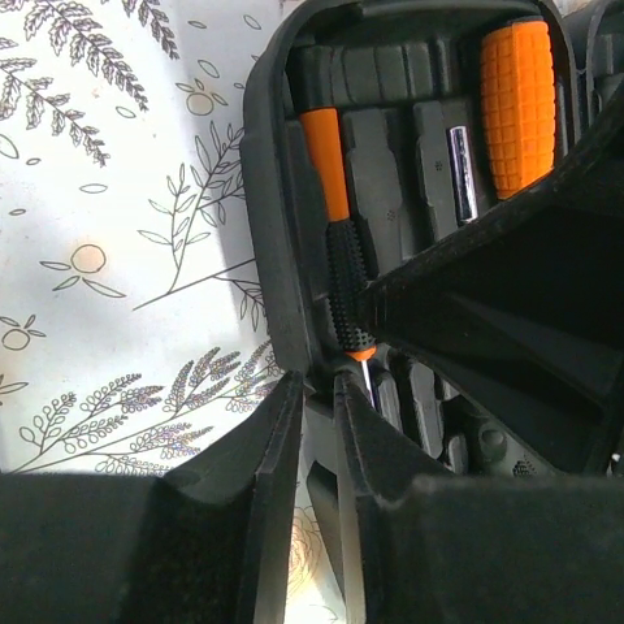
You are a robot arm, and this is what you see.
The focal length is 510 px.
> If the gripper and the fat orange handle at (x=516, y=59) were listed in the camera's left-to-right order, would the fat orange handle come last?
yes
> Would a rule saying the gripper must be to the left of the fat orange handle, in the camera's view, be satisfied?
yes
